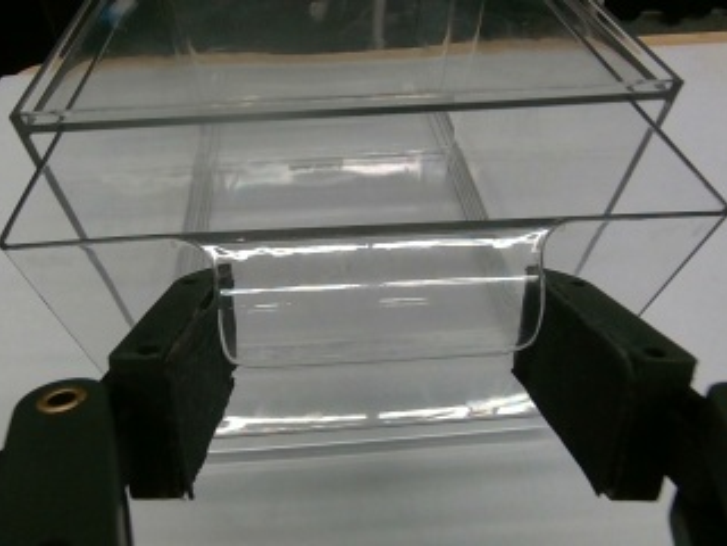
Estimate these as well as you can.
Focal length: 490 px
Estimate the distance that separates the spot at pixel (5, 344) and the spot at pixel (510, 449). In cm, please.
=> 21.2 centimeters
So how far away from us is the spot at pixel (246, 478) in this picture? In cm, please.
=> 17.2 centimeters
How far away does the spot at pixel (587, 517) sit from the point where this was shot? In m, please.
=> 0.171 meters
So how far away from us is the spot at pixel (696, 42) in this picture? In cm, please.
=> 40.4 centimeters
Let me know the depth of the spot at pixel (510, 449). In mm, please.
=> 185 millimeters
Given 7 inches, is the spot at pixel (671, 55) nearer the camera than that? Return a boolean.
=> false
